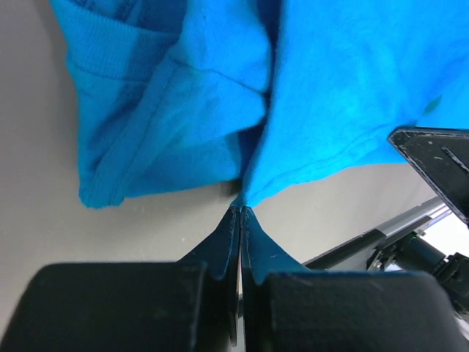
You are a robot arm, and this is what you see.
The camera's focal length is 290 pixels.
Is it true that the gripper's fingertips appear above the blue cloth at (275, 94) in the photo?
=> No
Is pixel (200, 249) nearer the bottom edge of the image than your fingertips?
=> Yes
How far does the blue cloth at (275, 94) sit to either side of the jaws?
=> Right: 0.014 metres
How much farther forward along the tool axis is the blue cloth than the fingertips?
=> 0.015 metres
